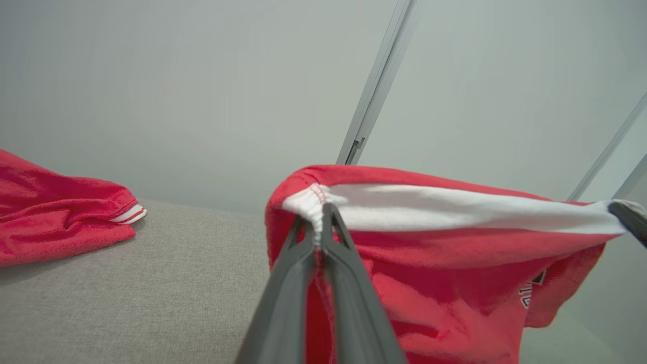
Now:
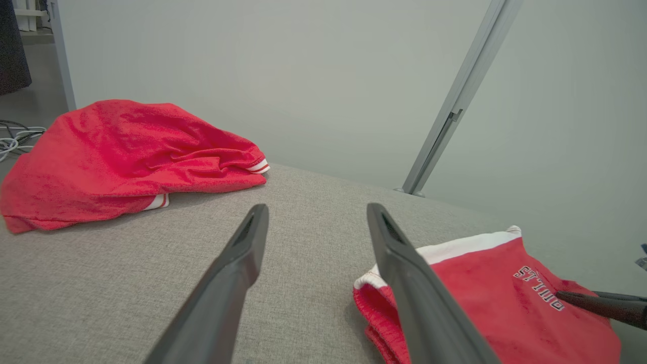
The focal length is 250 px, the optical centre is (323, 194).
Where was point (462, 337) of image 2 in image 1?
on the gripper
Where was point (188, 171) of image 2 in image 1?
[10, 237]
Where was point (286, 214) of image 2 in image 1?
[155, 276]
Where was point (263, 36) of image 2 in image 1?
[152, 55]
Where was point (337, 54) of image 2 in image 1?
[240, 80]
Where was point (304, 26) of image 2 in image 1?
[200, 49]
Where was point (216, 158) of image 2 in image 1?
[63, 213]
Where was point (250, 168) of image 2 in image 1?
[115, 219]
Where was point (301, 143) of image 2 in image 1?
[206, 171]
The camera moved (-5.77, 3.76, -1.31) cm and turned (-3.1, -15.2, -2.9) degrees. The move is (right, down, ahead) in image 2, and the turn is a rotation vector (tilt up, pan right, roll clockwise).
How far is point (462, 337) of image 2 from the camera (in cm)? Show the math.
Match in image 1: it moves with the camera, so can't triangulate
Depth by eye ≈ 5.5 cm
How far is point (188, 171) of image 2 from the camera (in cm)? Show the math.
Match in image 1: (10, 237)
Lens distortion: too large to triangulate
Depth by eye ≈ 27.0 cm
